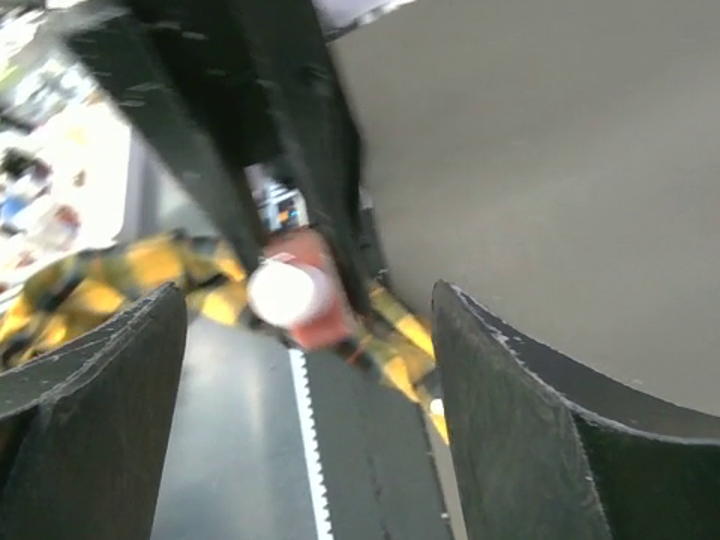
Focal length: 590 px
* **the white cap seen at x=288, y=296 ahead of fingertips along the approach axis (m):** 0.006
